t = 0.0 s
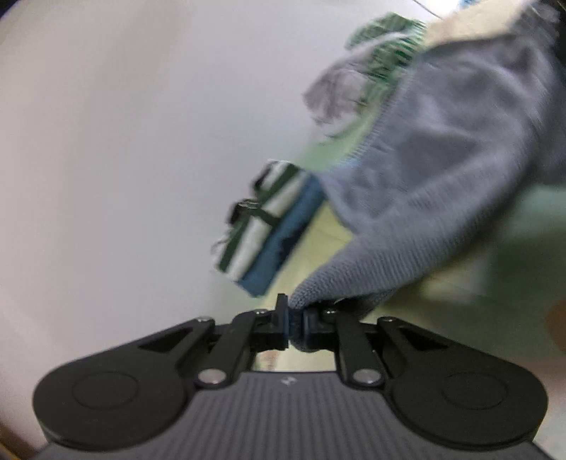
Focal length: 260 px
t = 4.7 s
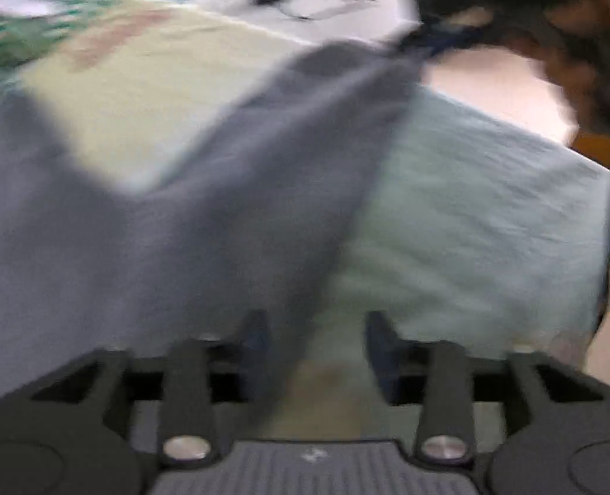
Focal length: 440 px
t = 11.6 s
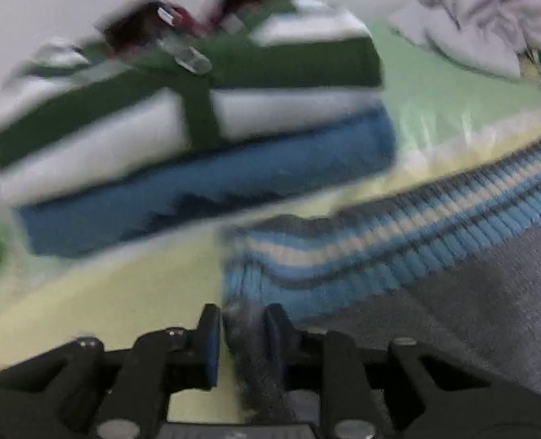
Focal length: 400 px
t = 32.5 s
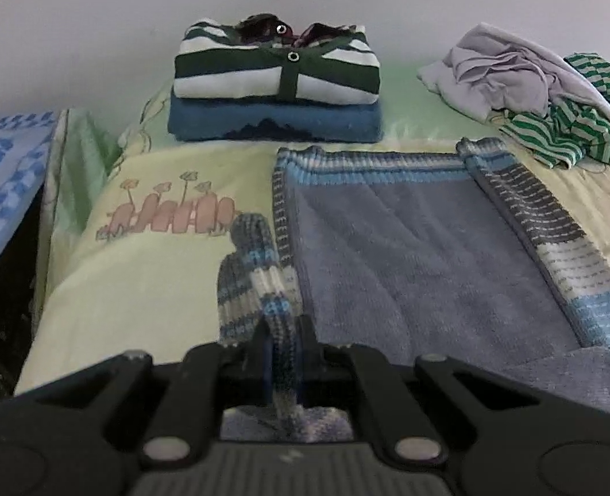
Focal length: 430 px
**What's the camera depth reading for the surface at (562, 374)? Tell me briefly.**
Its depth is about 23.8 centimeters.

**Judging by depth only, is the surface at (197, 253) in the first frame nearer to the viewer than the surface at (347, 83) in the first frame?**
nope

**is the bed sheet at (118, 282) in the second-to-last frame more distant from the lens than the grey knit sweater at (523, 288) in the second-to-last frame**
yep

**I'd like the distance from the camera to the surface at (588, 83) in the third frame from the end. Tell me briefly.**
I'd estimate 19.1 centimeters.

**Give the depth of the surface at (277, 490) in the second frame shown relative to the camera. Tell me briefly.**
Around 5.3 centimeters.

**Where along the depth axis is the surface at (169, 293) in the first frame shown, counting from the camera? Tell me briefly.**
62.1 centimeters from the camera.

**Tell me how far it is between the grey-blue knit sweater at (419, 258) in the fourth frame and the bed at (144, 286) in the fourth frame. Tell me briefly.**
About 21.2 centimeters.

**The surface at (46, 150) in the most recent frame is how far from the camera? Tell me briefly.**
About 47.2 centimeters.

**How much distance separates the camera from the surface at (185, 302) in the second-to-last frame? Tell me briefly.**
Maybe 20.8 centimeters.

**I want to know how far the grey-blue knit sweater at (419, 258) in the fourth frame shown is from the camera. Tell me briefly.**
Maybe 32.9 centimeters.

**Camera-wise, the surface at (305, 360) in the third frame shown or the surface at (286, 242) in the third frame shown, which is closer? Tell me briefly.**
That would be the surface at (305, 360) in the third frame shown.

